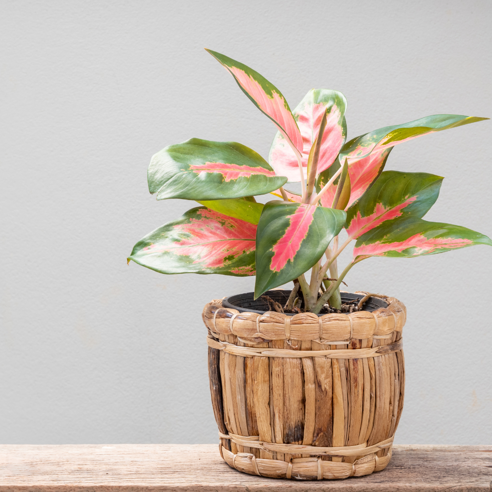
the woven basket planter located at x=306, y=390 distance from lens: 619 mm.
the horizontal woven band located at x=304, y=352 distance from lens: 619 mm.
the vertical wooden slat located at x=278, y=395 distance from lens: 623 mm.
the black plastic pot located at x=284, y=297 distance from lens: 740 mm.
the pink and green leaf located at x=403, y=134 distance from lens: 610 mm.
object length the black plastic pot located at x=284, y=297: 160 mm.
